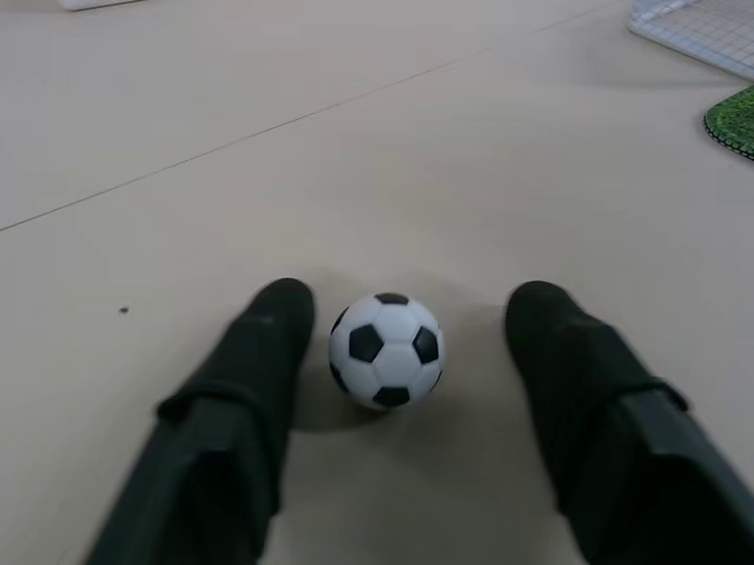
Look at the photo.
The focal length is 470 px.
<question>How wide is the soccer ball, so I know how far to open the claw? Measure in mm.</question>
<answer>The soccer ball measures 23 mm across.</answer>
